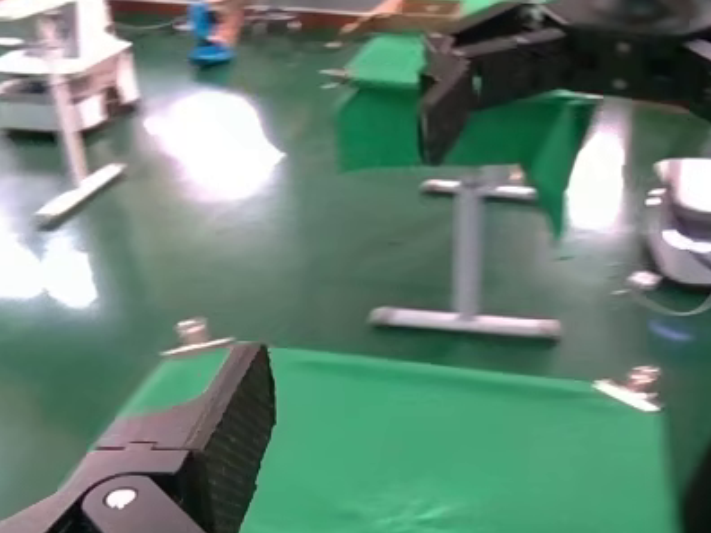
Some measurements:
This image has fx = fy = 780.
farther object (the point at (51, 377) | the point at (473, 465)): the point at (51, 377)
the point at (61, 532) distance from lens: 11 centimeters
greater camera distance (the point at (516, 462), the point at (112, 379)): the point at (112, 379)
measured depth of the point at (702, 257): 212 centimeters
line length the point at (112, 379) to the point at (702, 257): 160 centimeters
